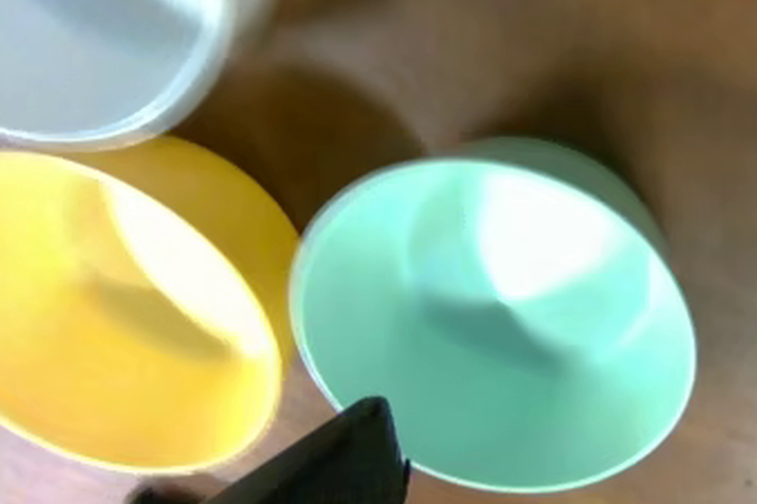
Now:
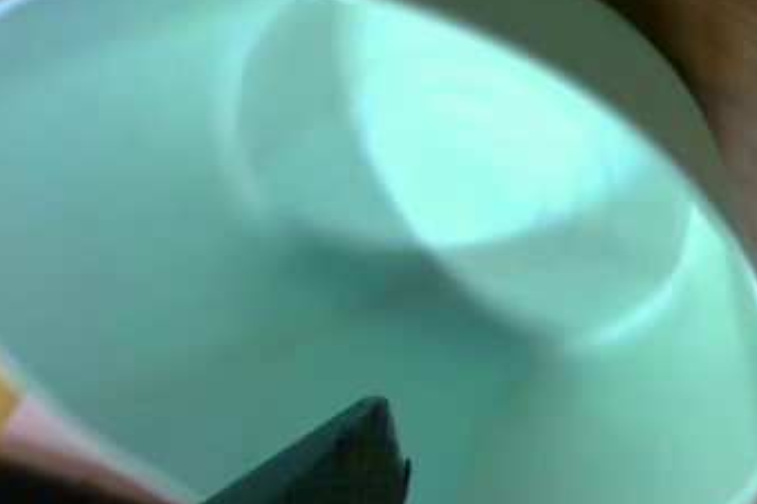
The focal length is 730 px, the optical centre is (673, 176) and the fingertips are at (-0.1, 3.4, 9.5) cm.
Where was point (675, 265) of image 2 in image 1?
[645, 305]
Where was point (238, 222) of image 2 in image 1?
[397, 291]
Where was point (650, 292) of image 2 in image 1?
[631, 323]
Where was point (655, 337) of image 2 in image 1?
[632, 350]
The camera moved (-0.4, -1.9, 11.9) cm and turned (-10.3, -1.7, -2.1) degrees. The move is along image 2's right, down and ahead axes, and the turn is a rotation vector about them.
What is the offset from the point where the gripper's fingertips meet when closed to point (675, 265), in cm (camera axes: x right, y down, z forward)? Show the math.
Match in image 1: (645, 305)
Lens distortion: small
Corrected for the turn = (645, 305) rotated by (10.3, 1.7, 2.1) degrees = (665, 172)
Disparity in y = 172 − 265 = -93 px
Pixels from centre = 172 − 176 = -4 px
Depth = (focal length × move down − pixels from centre × move ahead) / disparity = (730 × (-1.9) − (-4) × 11.9) / (-93) = (-1387 − (-47.6)) / (-93) = -1339.4 / (-93) = 14.4 cm
Right of the camera = (x − centre x) × depth / focal length = (675 − 673) × 14.4 / 730 = 0.0 cm
Down from the camera = (y − centre y) × depth / focal length = (265 − 176) × 14.4 / 730 = 1.8 cm
From the fingertips = (right, down, depth) − fingertips = (0.0, 1.8, 14.4) − (-0.1, 3.4, 9.5) = (0.1, -1.6, 4.9) cm
If I closed now, would that point be between the fingertips? no
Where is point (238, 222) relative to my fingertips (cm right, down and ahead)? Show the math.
Match in image 1: (397, 291)
Lens distortion: small
Corrected for the turn = (397, 291) rotated by (10.3, 1.7, 2.1) degrees = (423, 149)
Disparity in x = 423 − 238 = 185 px
Pixels from centre = 423 − 673 = -250 px
Depth = (focal length × move right − pixels from centre × move ahead) / disparity = (730 × (-0.4) − (-250) × 11.9) / 185 = (-292 − (-2975)) / 185 = 2683 / 185 = 14.5 cm
Right of the camera = (x − centre x) × depth / focal length = (238 − 673) × 14.5 / 730 = -8.6 cm
Down from the camera = (y − centre y) × depth / focal length = (222 − 176) × 14.5 / 730 = 0.9 cm
From the fingertips = (right, down, depth) − fingertips = (-8.6, 0.9, 14.5) − (-0.1, 3.4, 9.5) = (-8.5, -2.5, 5.0) cm
If I closed now, would that point be between the fingertips? no
